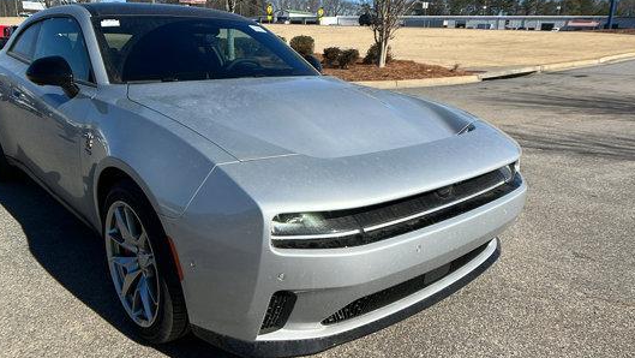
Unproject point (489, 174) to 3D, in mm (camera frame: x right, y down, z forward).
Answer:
(791, -20, 2525)

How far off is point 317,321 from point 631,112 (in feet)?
31.4

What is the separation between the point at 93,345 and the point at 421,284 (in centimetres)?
149

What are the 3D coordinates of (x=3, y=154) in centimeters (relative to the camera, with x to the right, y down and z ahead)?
(-265, -21, 442)

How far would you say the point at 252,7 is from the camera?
71.0 ft

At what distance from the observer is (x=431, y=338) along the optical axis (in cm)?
255

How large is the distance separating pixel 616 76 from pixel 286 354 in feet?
57.8

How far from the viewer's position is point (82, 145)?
8.85ft

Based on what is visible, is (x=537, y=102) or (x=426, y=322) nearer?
(x=426, y=322)

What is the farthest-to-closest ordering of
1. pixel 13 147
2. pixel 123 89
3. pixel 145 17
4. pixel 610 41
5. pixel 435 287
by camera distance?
pixel 610 41, pixel 13 147, pixel 145 17, pixel 123 89, pixel 435 287

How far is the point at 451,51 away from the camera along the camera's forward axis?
2700 cm

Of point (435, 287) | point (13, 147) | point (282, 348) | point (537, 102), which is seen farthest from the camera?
point (537, 102)

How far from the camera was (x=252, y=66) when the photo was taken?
3.45 meters

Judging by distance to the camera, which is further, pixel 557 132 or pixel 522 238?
pixel 557 132

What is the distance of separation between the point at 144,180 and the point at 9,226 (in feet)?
7.27

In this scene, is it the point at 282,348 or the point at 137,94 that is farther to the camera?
the point at 137,94

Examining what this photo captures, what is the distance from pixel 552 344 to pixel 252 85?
6.56 ft

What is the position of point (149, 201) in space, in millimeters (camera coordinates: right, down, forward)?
(-680, 90, 2151)

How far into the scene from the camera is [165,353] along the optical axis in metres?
2.37

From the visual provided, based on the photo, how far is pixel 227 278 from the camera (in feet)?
6.23

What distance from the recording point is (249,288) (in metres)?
1.86

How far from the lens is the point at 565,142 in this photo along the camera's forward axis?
6955mm

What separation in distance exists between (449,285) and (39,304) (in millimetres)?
2050
